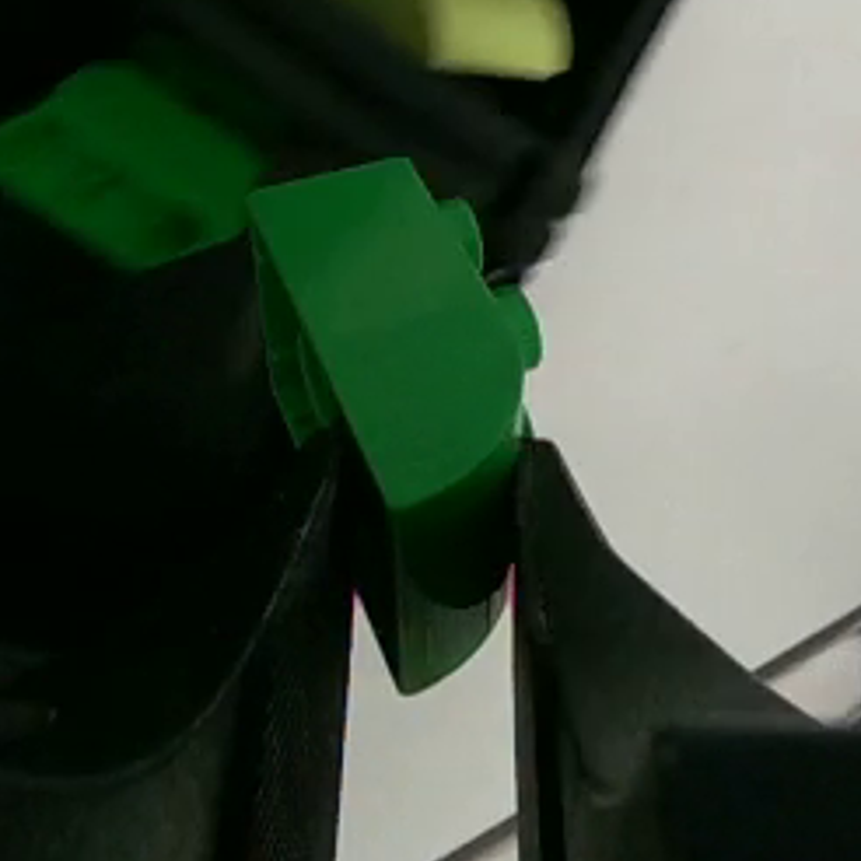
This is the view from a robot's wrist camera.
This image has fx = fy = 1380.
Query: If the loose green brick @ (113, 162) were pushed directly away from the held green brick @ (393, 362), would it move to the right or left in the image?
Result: left
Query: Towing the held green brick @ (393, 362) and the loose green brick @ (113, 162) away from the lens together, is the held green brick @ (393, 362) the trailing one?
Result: yes
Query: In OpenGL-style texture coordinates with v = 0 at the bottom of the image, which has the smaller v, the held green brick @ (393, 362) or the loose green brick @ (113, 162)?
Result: the held green brick
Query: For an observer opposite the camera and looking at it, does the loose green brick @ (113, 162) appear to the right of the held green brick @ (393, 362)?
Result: yes
